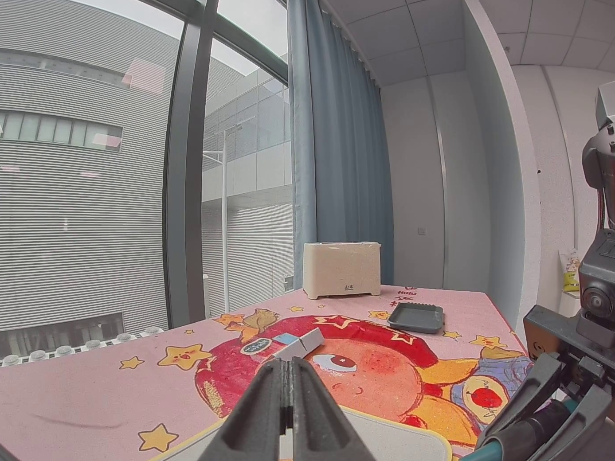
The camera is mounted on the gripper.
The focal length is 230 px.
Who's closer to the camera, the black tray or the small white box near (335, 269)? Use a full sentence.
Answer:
Between the black tray and the small white box near (335, 269), the one that comes first in depth is the black tray.
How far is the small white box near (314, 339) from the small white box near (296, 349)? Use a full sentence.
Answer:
Going straight from the small white box near (314, 339) to the small white box near (296, 349) covers 1.9 inches.
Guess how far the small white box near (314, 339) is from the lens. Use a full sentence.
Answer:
Along the camera's viewing axis, the small white box near (314, 339) is 13.9 inches out.
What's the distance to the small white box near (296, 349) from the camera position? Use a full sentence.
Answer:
The small white box near (296, 349) appears at a camera distance of 12.5 inches.
